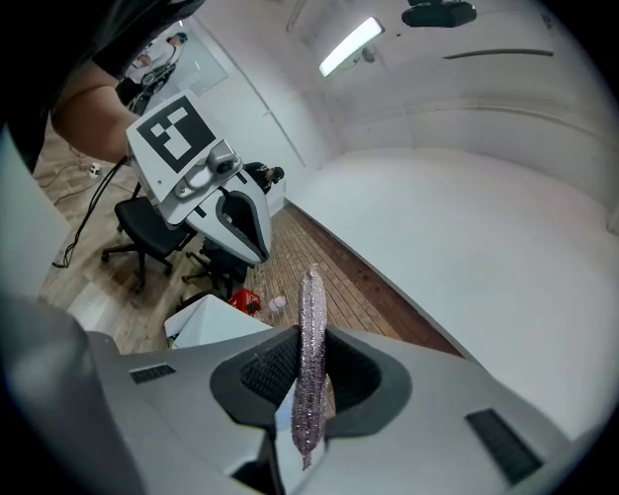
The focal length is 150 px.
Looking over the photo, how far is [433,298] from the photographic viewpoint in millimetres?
517

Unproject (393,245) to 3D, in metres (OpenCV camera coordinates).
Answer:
(0.495, -0.013, 0.821)

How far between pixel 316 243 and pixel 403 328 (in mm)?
1060

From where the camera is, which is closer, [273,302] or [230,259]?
[273,302]

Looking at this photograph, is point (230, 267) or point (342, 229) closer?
point (342, 229)

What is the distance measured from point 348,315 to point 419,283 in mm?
436

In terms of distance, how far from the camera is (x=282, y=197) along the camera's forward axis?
9.451 feet

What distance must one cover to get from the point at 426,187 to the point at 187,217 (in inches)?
56.48

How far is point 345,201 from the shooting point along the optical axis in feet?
4.796

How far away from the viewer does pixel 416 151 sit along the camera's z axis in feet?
4.750

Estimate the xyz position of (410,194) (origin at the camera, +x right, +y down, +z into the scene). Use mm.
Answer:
(800, -428, 1020)

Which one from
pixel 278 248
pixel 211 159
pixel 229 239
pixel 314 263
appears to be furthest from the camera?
pixel 278 248

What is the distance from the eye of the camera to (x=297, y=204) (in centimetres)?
212.5

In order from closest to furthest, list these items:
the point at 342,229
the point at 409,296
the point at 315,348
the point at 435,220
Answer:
the point at 315,348 < the point at 409,296 < the point at 435,220 < the point at 342,229

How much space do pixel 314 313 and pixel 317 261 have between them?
1.203 meters

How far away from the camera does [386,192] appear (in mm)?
1210

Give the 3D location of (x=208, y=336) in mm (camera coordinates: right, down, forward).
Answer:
(-359, 312, 424)

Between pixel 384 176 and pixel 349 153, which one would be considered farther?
pixel 349 153

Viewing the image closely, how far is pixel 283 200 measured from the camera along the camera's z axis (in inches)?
114.49

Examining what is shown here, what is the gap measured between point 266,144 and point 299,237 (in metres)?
2.019

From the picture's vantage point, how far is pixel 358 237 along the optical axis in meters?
1.023

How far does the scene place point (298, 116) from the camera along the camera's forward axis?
236.6cm

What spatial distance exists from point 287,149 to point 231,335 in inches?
120.40
